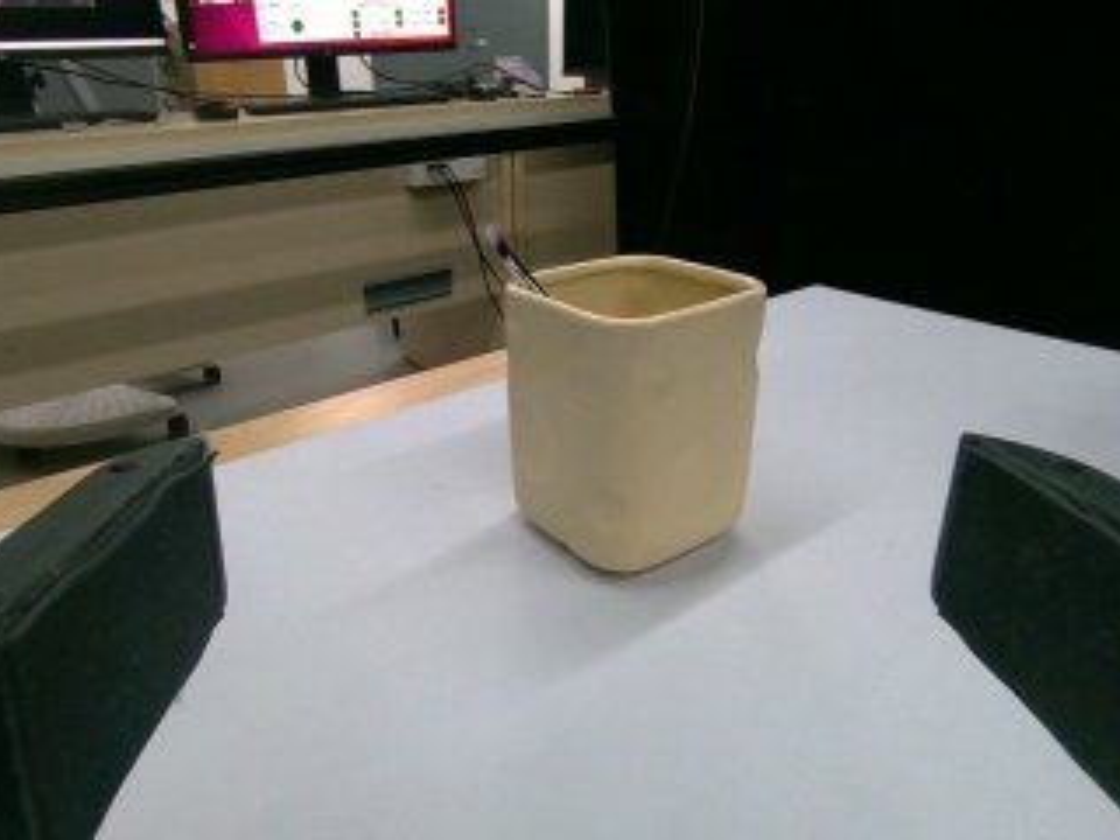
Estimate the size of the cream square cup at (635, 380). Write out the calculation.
Real size: about 13.7 cm
Edge pixels: (635, 257), (635, 572)
Size in pixels = 572 - 257 = 315 px
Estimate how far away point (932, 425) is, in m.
0.42
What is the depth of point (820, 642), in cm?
26.7
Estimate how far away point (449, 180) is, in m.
1.54
